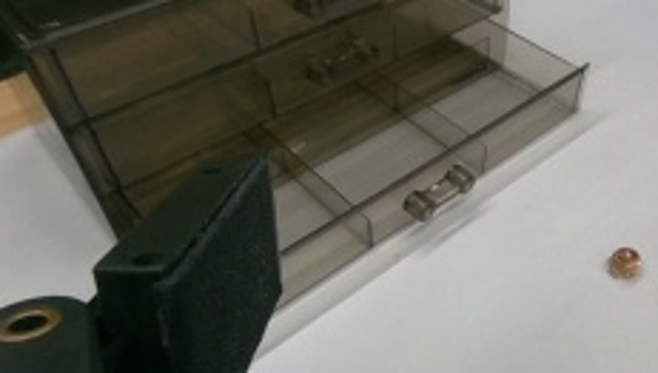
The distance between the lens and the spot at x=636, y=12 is 0.406 m.
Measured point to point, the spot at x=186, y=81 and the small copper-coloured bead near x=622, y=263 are 0.191 m apart.
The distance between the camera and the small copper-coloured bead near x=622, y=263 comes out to 0.240 m.
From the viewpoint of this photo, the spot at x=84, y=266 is 0.293 m away.
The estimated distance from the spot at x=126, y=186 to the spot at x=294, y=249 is 0.076 m.
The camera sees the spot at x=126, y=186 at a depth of 0.266 m.
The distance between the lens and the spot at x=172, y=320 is 0.076 m.
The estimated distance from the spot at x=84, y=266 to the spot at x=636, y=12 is 0.373 m.
